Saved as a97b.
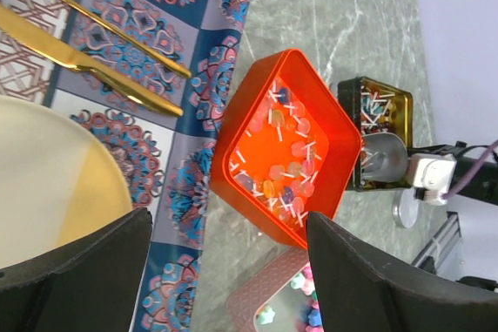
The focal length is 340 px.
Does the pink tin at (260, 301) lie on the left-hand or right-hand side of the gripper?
right
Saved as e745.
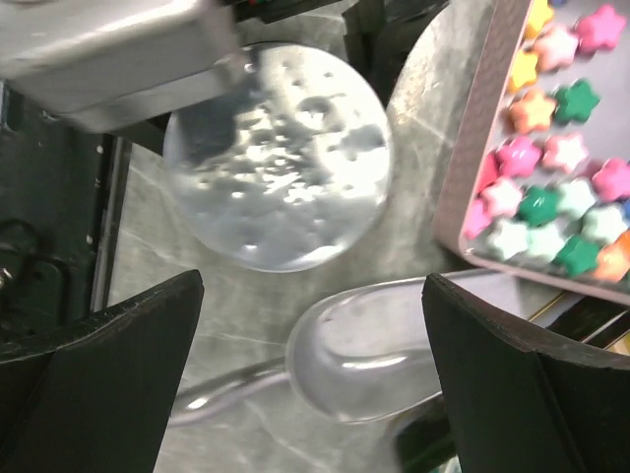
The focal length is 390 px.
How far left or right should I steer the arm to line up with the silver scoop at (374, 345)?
right: 4.0 cm
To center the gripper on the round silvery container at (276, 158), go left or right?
left
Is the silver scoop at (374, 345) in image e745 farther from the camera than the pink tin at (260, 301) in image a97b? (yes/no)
no
